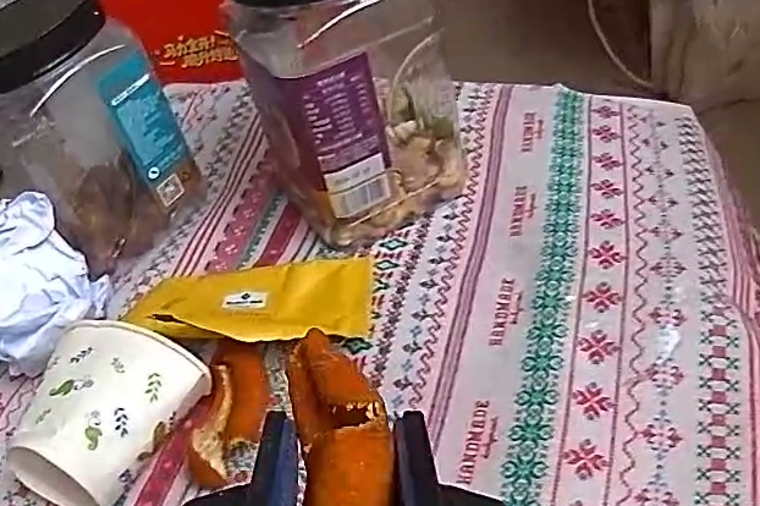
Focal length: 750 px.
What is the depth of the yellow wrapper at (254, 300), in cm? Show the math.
Actual size ~ 12.7 cm
Opposite edges: (130, 304), (372, 298)
Apparent size = sqrt((372 - 130)**2 + (304 - 298)**2) = 242 px
Depth = focal length * actual size / apparent size = 750 * 12.7 / 242 = 39.4 cm
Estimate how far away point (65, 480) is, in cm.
32.3
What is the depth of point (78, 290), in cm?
40.2
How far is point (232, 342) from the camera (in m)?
0.367
